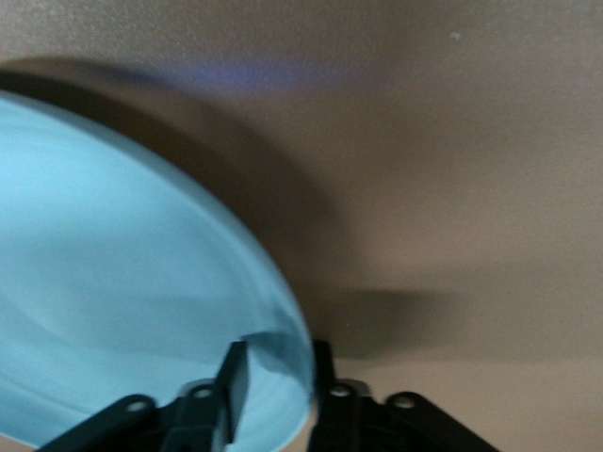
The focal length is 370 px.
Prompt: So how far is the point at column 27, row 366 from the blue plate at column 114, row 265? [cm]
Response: 9.8 cm

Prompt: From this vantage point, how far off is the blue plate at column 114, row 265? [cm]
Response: 13.5 cm

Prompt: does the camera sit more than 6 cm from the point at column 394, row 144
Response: yes

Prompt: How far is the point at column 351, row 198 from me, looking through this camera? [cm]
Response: 11.3 cm

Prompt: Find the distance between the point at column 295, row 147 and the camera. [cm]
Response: 10.6 cm

